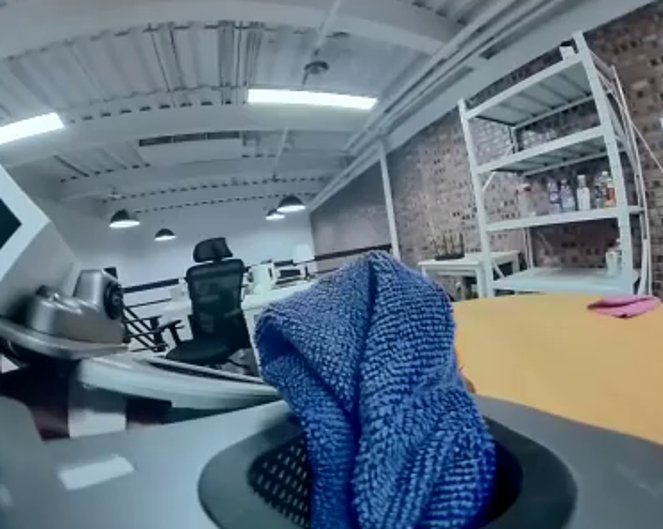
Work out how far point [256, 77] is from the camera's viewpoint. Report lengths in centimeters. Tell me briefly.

Close to 268 centimetres.

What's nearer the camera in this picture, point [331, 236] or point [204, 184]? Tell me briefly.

Point [204, 184], by the look of it.

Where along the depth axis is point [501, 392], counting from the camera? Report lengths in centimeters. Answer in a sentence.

It's 36 centimetres away.

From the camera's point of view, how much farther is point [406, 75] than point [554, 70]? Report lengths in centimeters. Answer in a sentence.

I'd say 181 centimetres.

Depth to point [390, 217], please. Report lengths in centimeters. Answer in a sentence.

Its depth is about 394 centimetres.

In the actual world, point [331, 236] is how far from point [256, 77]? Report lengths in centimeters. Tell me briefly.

roughly 399 centimetres

